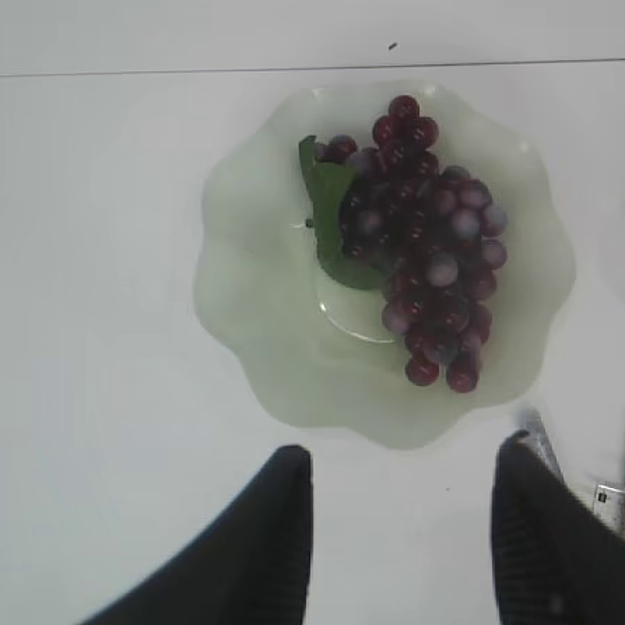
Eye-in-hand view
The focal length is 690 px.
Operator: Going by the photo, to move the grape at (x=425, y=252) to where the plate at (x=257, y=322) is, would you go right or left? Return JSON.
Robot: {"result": "left"}
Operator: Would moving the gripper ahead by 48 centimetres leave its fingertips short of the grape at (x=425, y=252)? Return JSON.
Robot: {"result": false}
